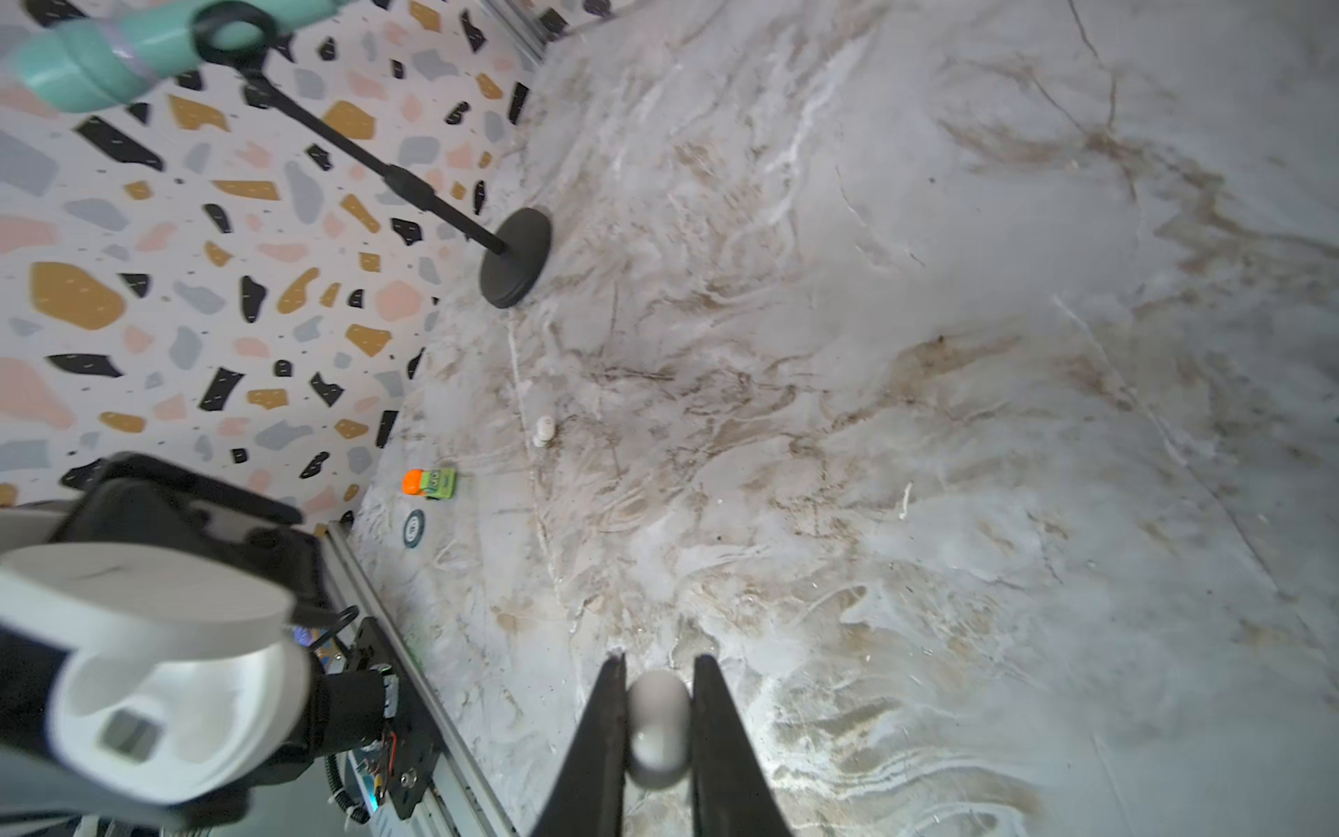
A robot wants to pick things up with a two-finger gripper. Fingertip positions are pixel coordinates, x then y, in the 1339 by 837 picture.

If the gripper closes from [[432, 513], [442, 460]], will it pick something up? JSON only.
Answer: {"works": true}

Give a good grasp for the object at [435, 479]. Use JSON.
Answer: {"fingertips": [[434, 508], [441, 465]]}

